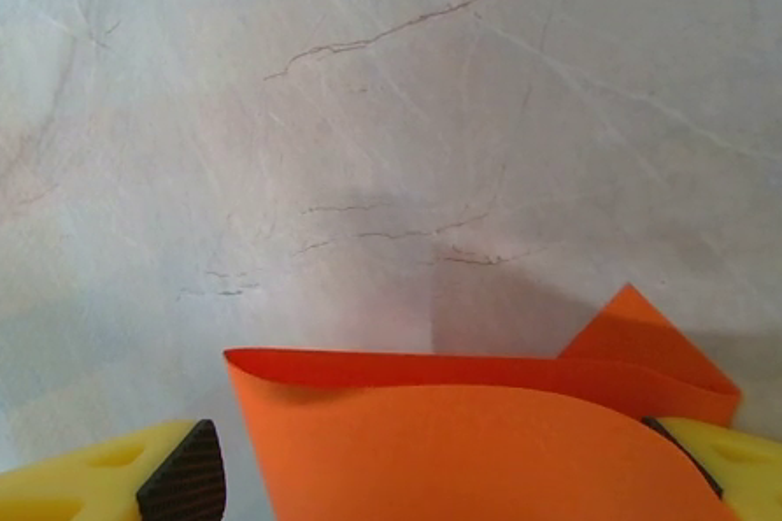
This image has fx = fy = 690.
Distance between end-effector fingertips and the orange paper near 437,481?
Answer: ~0.6 cm
